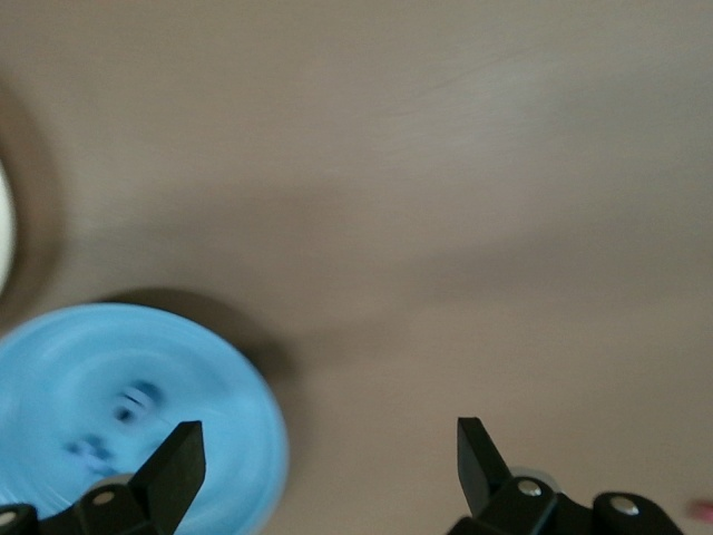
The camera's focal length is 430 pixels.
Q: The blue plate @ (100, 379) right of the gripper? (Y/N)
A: N.
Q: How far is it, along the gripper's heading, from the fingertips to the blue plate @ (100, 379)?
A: 11.8 centimeters.
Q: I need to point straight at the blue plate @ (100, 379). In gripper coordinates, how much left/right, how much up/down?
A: Left by 15.9 centimeters; down by 2.7 centimeters.
